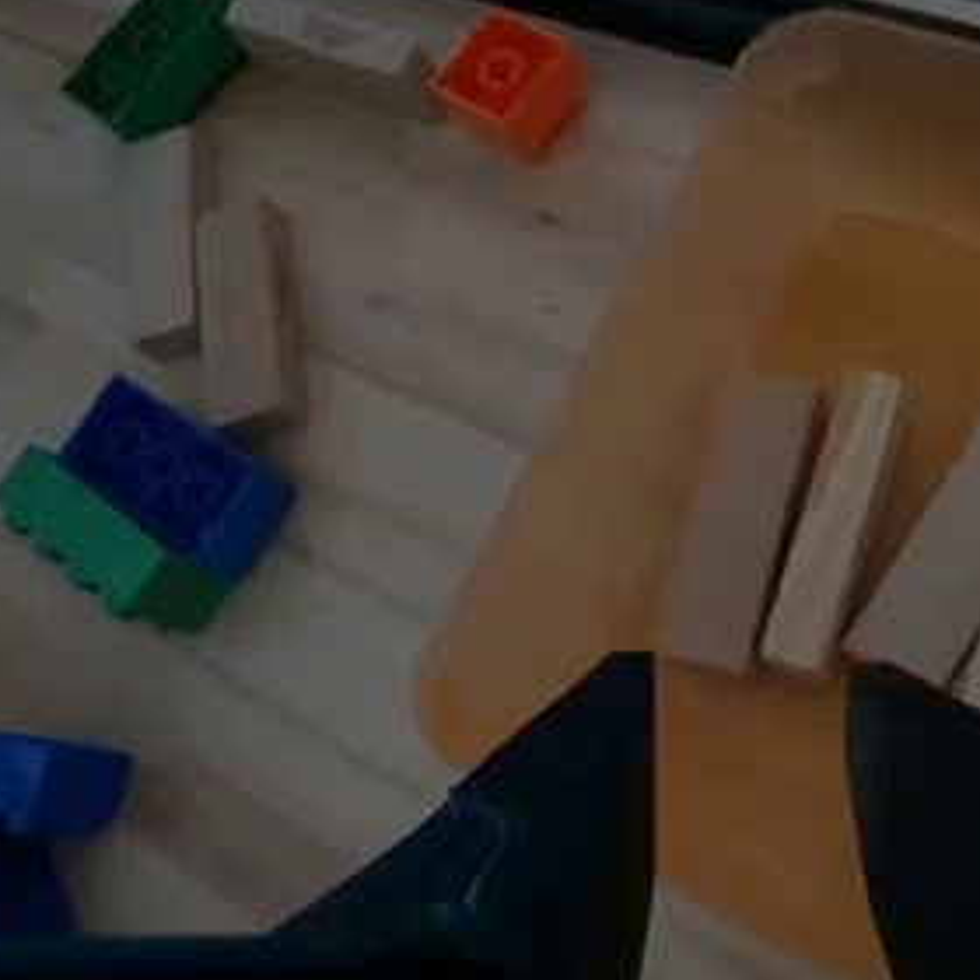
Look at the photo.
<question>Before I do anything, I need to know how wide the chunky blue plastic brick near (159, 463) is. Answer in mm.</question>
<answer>Around 31 millimetres</answer>
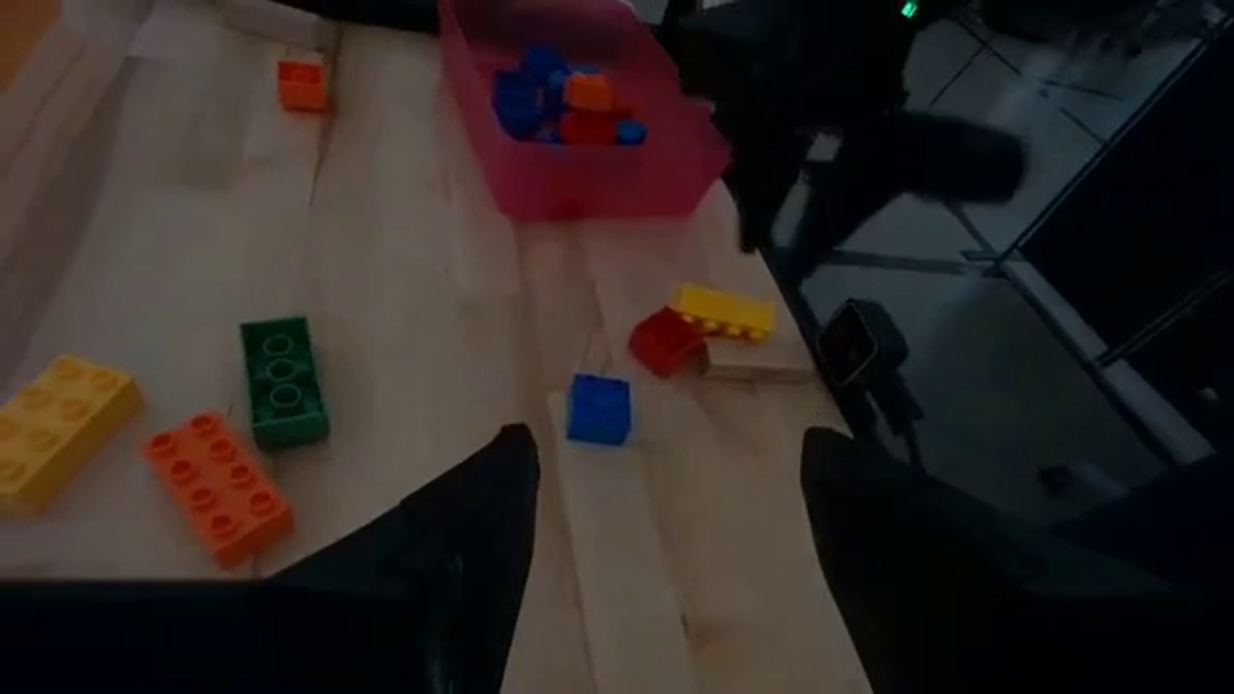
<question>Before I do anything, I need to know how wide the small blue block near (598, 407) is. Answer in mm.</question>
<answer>Around 35 millimetres</answer>
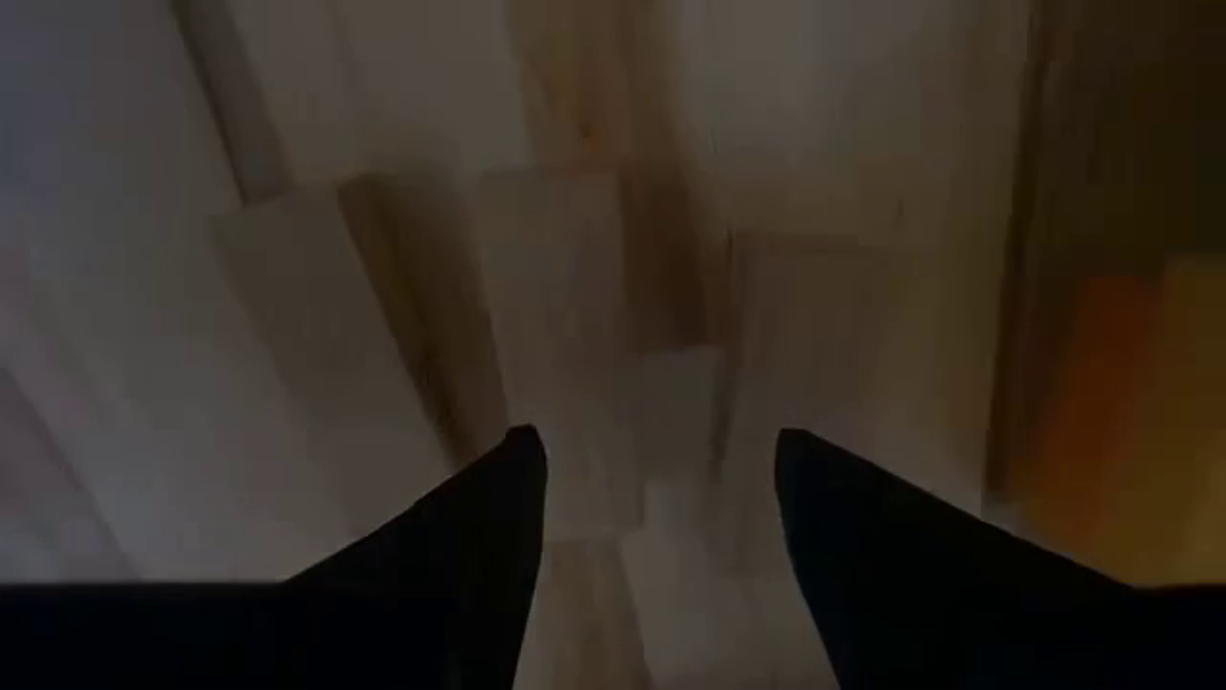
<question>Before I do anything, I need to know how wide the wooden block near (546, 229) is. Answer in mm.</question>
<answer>Around 27 millimetres</answer>
